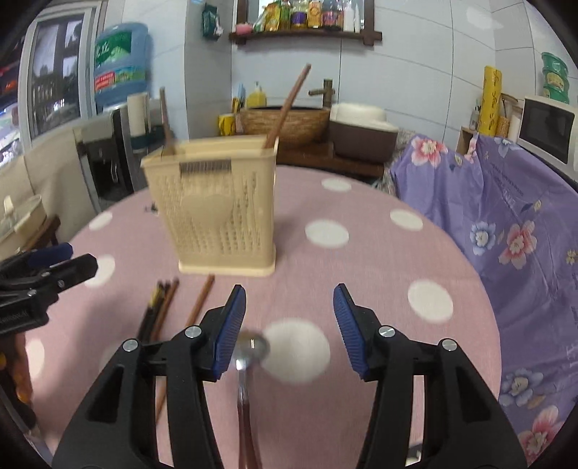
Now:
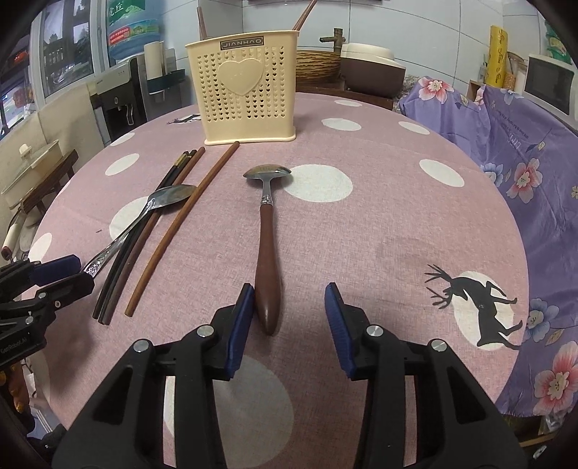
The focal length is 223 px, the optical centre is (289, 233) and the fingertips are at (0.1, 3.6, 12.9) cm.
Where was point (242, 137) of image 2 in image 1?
[218, 267]
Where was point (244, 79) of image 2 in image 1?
[212, 211]
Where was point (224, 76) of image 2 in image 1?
[190, 205]
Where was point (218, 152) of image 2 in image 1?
[193, 288]
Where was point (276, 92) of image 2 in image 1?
[249, 225]
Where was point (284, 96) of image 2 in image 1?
[260, 229]
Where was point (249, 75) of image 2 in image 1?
[218, 208]
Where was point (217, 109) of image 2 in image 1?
[186, 236]
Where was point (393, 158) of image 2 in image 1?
[378, 293]
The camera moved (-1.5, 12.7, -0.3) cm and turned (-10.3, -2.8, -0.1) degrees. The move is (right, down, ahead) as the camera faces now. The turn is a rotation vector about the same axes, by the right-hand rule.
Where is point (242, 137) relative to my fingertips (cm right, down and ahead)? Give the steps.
Same point in image 1: (218, 267)
Lens distortion: too large to triangulate
Estimated depth ≈ 28.7 cm
Right of the camera ≈ -6.5 cm
Down from the camera ≈ -13.4 cm
From the fingertips = (right, down, depth) − fingertips = (-6.5, -13.4, 28.7) − (0.1, 3.6, 12.9) = (-6.6, -17.0, 15.8) cm
Would the fingertips close on that exact spot? no
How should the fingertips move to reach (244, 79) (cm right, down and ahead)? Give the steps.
Same point in image 1: (212, 211)
Lens distortion: too large to triangulate
Estimated depth ≈ 22.2 cm
Right of the camera ≈ -5.6 cm
Down from the camera ≈ -19.0 cm
From the fingertips = (right, down, depth) − fingertips = (-5.6, -19.0, 22.2) − (0.1, 3.6, 12.9) = (-5.7, -22.6, 9.3) cm
Would the fingertips close on that exact spot? no
